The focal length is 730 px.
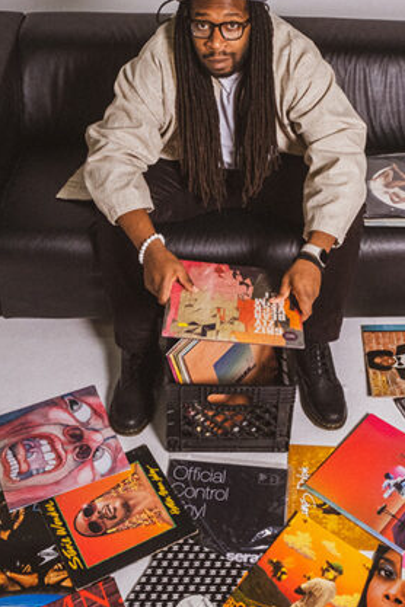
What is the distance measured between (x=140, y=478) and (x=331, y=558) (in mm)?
459

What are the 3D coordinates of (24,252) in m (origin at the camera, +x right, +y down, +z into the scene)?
(-0.43, -0.12, 1.79)

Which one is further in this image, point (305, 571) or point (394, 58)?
point (394, 58)

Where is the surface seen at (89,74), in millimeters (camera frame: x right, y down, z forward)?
(-307, -624, 2020)

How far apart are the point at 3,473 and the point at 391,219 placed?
1.11 m

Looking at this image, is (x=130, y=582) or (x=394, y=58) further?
(x=394, y=58)

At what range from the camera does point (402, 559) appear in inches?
59.8

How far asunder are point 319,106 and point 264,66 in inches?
6.1

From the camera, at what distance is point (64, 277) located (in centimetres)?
184

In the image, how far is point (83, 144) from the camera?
2.09 m

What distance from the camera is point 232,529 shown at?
158cm

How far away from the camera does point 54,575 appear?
4.97 feet

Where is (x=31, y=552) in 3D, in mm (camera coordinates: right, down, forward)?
(-358, 523, 1549)

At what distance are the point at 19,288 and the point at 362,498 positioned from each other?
978 mm

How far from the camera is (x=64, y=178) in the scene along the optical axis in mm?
1941

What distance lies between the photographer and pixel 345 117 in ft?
5.44

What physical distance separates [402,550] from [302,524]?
0.22 metres

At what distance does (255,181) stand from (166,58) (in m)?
0.35

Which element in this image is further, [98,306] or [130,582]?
[98,306]

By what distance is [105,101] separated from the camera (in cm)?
204

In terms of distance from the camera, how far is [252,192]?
179 cm
